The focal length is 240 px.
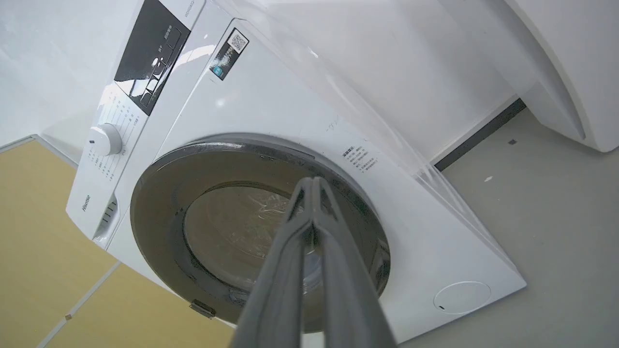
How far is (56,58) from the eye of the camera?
0.903 metres

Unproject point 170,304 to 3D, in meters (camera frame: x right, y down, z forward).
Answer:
(-0.623, 0.601, 1.052)

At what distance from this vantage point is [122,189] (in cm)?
46.2

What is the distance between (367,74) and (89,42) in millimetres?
1045

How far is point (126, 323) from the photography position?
92.0 cm

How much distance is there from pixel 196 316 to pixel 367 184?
1142 millimetres

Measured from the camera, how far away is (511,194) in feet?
2.086

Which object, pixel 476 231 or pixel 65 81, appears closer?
pixel 476 231

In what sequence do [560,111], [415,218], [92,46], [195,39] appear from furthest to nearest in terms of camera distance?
[92,46]
[560,111]
[415,218]
[195,39]

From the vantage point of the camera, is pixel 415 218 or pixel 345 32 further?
pixel 345 32

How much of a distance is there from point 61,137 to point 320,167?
1.409 meters

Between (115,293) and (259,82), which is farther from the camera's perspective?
(115,293)

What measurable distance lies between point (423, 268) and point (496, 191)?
409 millimetres

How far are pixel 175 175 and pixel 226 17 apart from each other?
0.800ft

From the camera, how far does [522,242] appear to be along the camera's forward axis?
1.780 feet

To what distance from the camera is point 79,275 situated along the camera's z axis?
35.76 inches

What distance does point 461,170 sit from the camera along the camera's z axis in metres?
0.837

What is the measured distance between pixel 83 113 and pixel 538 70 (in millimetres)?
1547

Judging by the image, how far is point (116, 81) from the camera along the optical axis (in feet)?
1.191

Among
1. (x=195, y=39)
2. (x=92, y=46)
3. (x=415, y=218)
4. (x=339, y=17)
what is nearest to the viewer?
(x=195, y=39)

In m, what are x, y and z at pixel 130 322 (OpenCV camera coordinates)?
(-0.722, 0.614, 0.929)

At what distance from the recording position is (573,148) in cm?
56.9

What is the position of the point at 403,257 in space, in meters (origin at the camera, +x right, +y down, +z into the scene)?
(0.180, 0.164, 0.449)
